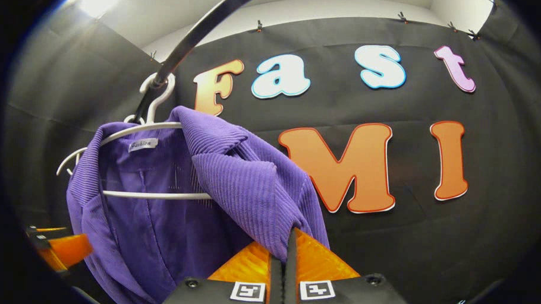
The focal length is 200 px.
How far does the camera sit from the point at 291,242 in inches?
4.30

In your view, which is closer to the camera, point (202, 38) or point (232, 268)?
point (232, 268)

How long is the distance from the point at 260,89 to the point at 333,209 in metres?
0.577

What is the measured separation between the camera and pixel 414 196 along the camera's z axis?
467mm

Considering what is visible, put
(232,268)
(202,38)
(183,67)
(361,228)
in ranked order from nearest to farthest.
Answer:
(232,268)
(202,38)
(361,228)
(183,67)

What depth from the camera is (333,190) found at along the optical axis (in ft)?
1.858

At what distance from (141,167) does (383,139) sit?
632mm

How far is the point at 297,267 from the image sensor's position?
84mm

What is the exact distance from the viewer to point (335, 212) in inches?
21.73

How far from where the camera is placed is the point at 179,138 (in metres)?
0.227

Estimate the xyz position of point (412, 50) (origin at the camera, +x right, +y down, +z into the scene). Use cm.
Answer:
(60.3, -49.7, 53.1)

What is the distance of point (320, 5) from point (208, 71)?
1106 millimetres

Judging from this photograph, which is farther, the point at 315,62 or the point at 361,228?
the point at 315,62

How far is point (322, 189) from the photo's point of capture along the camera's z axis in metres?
0.579

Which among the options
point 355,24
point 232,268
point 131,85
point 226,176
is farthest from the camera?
point 131,85

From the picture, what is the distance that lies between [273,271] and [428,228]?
0.665m

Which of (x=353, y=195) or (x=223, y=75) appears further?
(x=223, y=75)

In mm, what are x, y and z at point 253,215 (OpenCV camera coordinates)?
(-11, 45, 111)

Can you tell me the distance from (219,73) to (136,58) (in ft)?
2.069

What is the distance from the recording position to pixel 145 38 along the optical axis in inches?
72.16

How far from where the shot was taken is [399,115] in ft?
1.728

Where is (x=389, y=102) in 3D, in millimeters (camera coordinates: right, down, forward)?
(409, -194, 546)

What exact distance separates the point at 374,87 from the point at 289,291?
0.708 meters
